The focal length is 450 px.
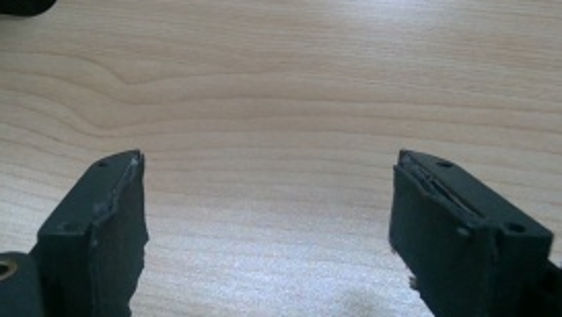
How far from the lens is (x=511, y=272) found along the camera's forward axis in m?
0.072

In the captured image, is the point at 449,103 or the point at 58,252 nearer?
the point at 58,252

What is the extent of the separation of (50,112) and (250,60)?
0.091 metres

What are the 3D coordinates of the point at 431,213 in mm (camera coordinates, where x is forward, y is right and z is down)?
(88, 28, 10)

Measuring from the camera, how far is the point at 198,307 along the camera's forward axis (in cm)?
14.4

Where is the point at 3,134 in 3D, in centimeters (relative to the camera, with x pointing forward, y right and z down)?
(18.2, -12.1, -1.0)

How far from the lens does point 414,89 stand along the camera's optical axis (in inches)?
7.41

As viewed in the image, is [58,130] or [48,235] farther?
[58,130]

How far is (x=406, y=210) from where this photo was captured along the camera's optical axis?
98 mm

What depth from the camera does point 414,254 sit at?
0.316ft

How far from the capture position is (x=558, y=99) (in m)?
0.184

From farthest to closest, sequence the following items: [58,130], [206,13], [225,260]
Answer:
1. [206,13]
2. [58,130]
3. [225,260]

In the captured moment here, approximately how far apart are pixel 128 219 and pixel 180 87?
119 millimetres

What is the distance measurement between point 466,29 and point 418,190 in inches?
5.47

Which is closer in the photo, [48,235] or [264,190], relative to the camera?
[48,235]

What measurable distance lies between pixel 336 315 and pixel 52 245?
101 millimetres

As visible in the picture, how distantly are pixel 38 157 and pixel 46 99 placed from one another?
0.102 ft

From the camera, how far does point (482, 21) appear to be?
20.7 cm

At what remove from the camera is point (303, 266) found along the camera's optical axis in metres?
0.151

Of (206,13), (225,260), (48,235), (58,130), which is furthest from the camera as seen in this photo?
(206,13)

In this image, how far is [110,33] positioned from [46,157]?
0.072 metres

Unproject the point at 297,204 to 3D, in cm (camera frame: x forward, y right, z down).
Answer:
(16.2, 0.5, 1.7)

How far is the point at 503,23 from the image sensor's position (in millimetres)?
206
